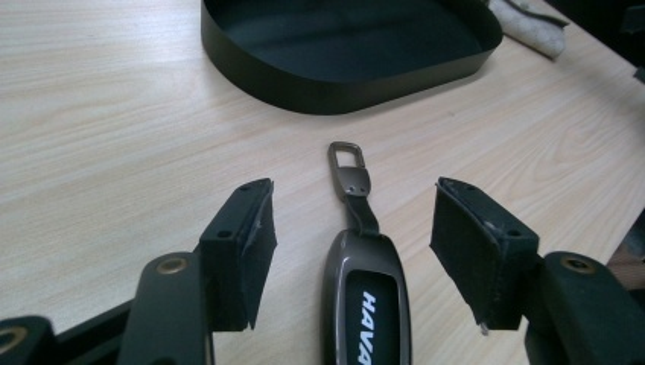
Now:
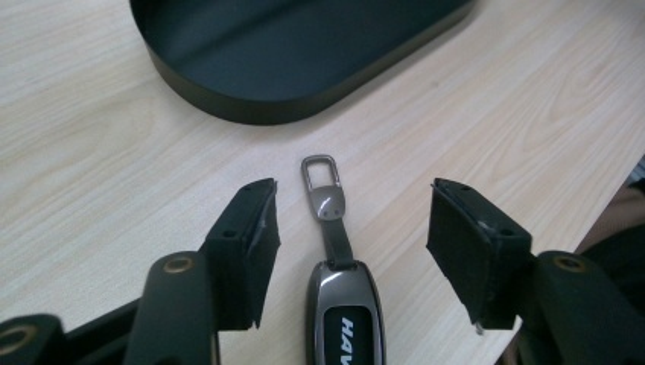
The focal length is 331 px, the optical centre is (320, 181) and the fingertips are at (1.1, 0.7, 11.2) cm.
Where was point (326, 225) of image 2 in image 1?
[351, 201]
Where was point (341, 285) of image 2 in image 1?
[366, 251]
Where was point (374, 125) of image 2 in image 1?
[398, 132]
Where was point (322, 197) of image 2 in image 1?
[349, 175]
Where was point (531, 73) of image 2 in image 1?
[534, 123]
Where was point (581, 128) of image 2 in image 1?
[584, 173]
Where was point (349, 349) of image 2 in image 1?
[370, 324]
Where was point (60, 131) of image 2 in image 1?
[104, 77]
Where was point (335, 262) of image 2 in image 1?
[361, 230]
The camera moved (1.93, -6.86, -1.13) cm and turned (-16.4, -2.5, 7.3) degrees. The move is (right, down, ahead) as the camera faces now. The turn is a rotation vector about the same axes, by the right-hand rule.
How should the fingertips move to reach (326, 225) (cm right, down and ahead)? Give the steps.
Same point in image 1: (351, 201)
Lens distortion: small
Without the rotation = (351, 201) rotated by (16.4, 2.5, -7.3) degrees = (363, 100)
Disparity in y = 100 − 225 = -125 px
Pixels from centre = 100 − 181 = -81 px
Depth = (focal length × move down − pixels from centre × move ahead) / disparity = (331 × (-6.86) − (-81) × (-1.13)) / (-125) = (-2270.66 − 91.53) / (-125) = -2362.19 / (-125) = 18.9 cm
Right of the camera = (x − centre x) × depth / focal length = (326 − 320) × 18.9 / 331 = 0.3 cm
Down from the camera = (y − centre y) × depth / focal length = (225 − 181) × 18.9 / 331 = 2.5 cm
From the fingertips = (right, down, depth) − fingertips = (0.3, 2.5, 18.9) − (1.1, 0.7, 11.2) = (-0.8, 1.8, 7.7) cm
If I closed now, would that point be between the fingertips? no
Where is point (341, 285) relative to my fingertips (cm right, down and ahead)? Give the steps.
Same point in image 1: (366, 251)
Lens distortion: small
Without the rotation = (366, 251) rotated by (16.4, 2.5, -7.3) degrees = (382, 148)
Disparity in y = 148 − 285 = -137 px
Pixels from centre = 148 − 181 = -33 px
Depth = (focal length × move down − pixels from centre × move ahead) / disparity = (331 × (-6.86) − (-33) × (-1.13)) / (-137) = (-2270.66 − 37.29) / (-137) = -2307.95 / (-137) = 16.8 cm
Right of the camera = (x − centre x) × depth / focal length = (341 − 320) × 16.8 / 331 = 1.1 cm
Down from the camera = (y − centre y) × depth / focal length = (285 − 181) × 16.8 / 331 = 5.3 cm
From the fingertips = (right, down, depth) − fingertips = (1.1, 5.3, 16.8) − (1.1, 0.7, 11.2) = (0.0, 4.6, 5.6) cm
If I closed now, would that point be between the fingertips? no
